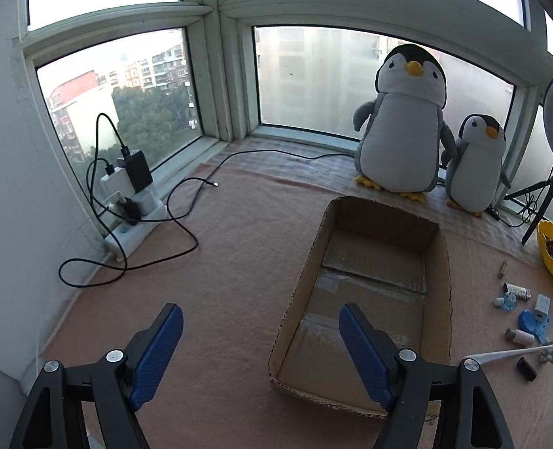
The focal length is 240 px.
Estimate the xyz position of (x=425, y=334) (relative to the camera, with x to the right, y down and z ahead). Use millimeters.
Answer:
(183, 128, 234)

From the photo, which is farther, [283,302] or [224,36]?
[224,36]

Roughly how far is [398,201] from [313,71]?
355 millimetres

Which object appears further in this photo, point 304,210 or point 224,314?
point 304,210

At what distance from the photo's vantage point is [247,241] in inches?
14.30

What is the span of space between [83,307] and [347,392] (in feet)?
1.230

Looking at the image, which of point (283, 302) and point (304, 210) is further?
point (304, 210)

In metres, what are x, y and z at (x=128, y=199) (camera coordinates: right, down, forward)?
(-0.236, -0.044, 0.339)

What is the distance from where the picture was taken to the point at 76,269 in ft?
0.895

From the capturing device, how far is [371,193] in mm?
453

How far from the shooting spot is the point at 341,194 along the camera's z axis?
0.443 m

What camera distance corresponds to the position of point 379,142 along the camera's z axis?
413mm

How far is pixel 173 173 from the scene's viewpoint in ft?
1.618

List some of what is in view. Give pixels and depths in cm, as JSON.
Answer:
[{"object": "pink towel", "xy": [226, 263], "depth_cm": 33.4}, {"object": "cardboard box", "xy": [440, 295], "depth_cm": 23.8}]

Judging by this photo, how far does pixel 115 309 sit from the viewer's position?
0.271 metres

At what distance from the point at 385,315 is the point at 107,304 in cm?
37.6

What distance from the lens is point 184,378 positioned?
0.704ft

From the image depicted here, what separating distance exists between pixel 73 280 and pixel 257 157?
45.5 centimetres
